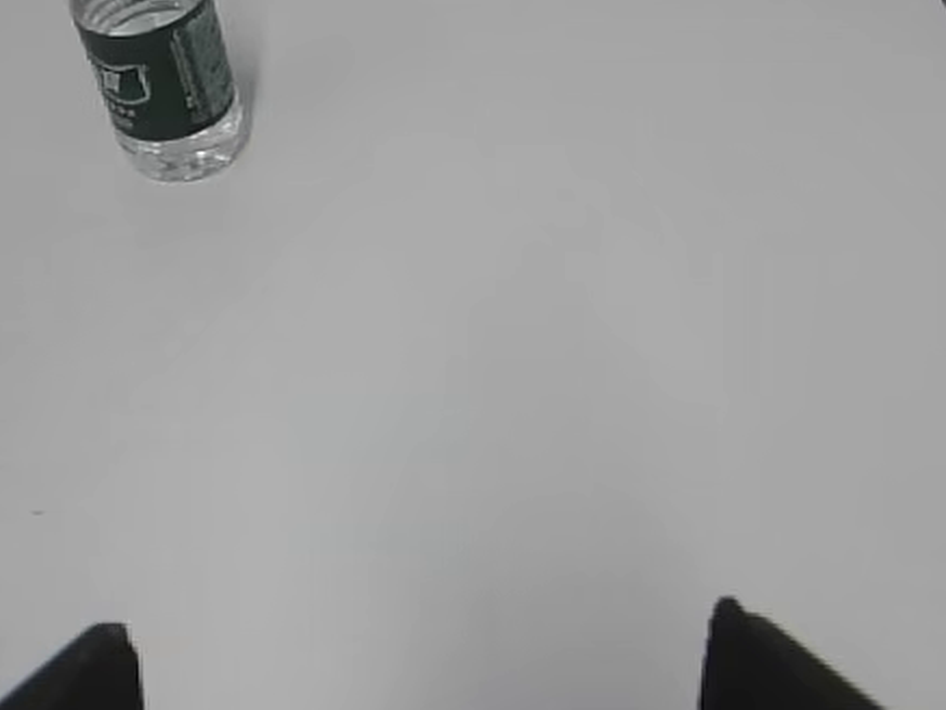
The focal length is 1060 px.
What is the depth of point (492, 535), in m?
0.38
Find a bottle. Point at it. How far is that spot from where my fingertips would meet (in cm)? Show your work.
Where the fingertips would meet: at (421, 681), depth ≈ 12.1 cm
Bottle: at (150, 31), depth ≈ 43.3 cm
Forward = object depth - fingertip depth = 43.3 - 12.1 = 31.2 cm
Right of the fingertips ≈ -11.2 cm
Down from the fingertips ≈ -19.8 cm
Distance = sqrt(forward^2 + right^2 + down^2) = sqrt(31.2^2 + (-11.2)^2 + (-19.8)^2) = 38.6 cm
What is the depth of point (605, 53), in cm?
55.0
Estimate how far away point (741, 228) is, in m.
0.47
